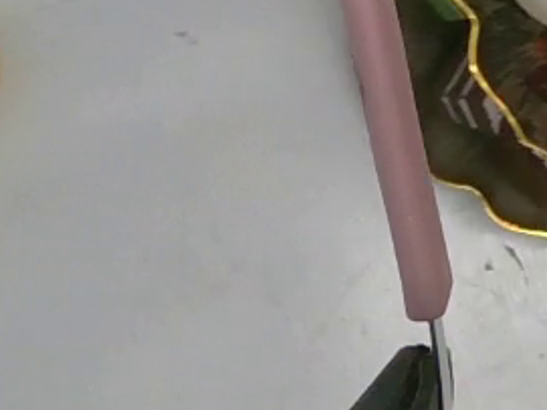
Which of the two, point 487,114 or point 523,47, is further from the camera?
point 487,114
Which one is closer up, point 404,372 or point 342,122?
point 404,372
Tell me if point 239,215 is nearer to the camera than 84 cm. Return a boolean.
true
